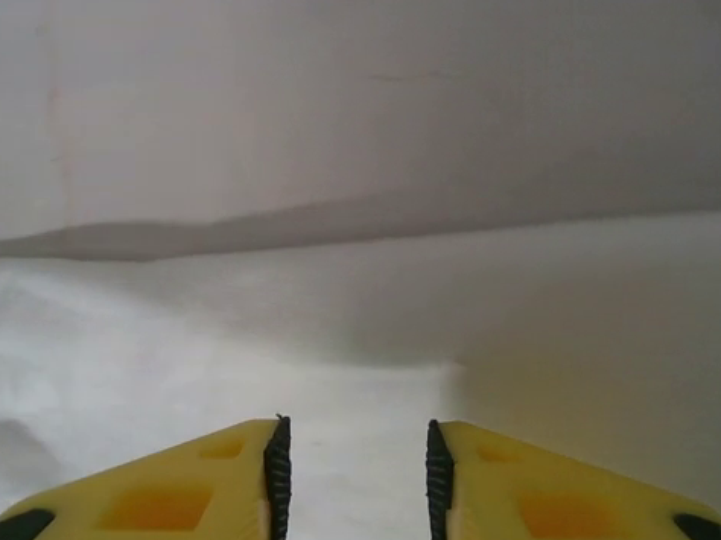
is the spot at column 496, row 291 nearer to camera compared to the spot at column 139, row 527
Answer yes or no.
no
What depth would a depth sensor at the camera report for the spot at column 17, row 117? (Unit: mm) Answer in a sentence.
The spot at column 17, row 117 sits about 153 mm away.
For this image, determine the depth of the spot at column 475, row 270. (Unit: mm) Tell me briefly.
Looks like 94 mm.
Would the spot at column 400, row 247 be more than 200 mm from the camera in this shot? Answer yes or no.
no
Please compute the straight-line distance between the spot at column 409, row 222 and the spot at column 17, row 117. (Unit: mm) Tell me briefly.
About 118 mm.
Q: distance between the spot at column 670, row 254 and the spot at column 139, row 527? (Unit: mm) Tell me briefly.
74 mm
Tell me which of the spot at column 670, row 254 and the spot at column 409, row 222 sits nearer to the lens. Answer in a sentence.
The closer one is the spot at column 670, row 254.
